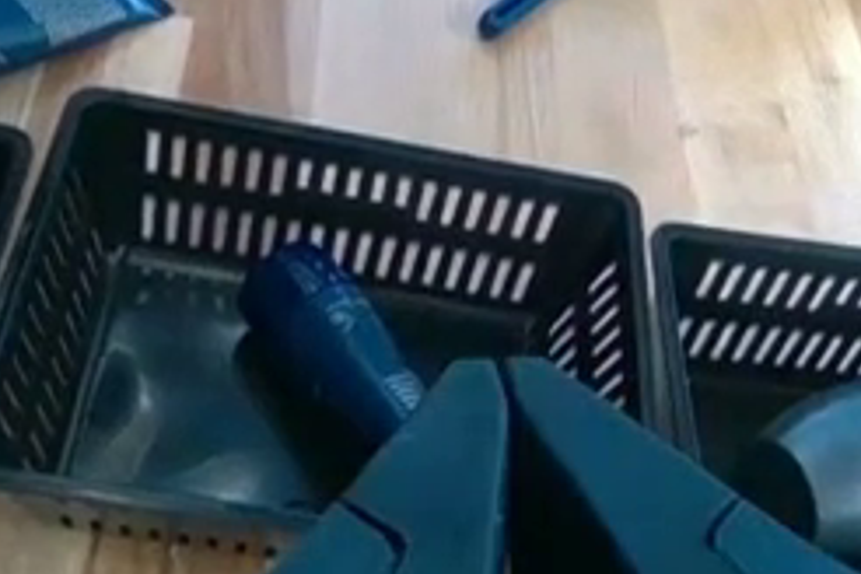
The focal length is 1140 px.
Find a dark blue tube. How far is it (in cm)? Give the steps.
Position in the image: (320, 327)
Edges: (284, 381), (376, 311)
Apparent span = sqrt((376 - 284)**2 + (381 - 311)**2) = 116 px
True span ~ 2.9 cm
Distance from the camera = focal length * true span / apparent span = 1140 * 2.9 / 116 = 28.5 cm
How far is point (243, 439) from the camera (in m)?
0.300
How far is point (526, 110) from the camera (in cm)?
40.0
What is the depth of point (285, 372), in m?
0.313
